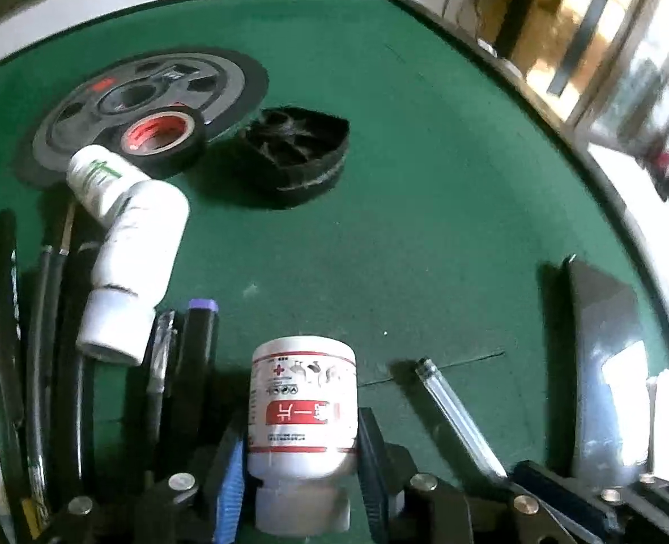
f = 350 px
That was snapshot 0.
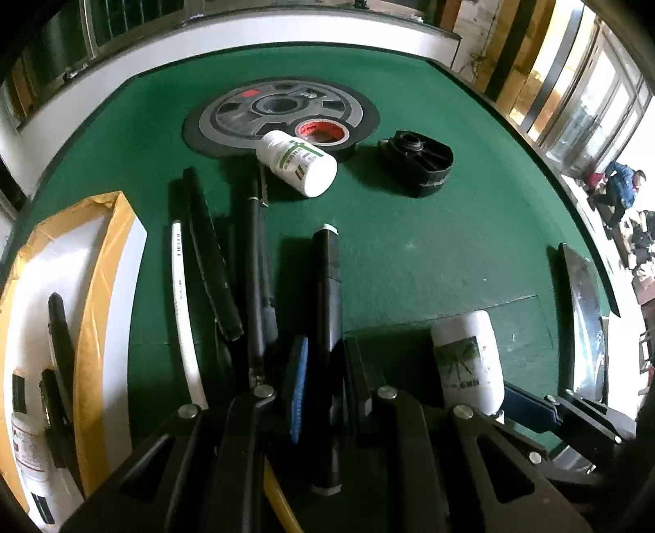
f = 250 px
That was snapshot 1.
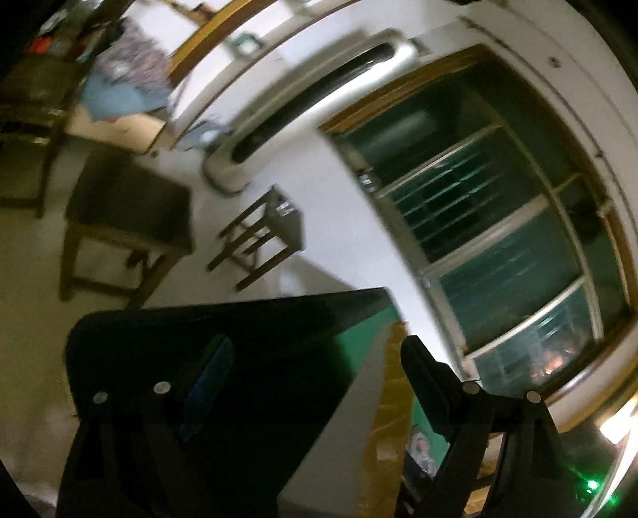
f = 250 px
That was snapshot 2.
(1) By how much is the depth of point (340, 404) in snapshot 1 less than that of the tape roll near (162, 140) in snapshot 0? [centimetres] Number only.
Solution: 8.8
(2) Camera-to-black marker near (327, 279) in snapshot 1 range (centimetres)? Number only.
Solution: 13.3
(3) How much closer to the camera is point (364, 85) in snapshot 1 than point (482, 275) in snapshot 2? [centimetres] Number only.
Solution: 107.4
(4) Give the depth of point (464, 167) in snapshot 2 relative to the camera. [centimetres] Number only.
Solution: 144.5
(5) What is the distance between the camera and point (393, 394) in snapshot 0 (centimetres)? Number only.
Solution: 13.8
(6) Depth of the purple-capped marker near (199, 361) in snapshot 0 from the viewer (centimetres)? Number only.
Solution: 12.1
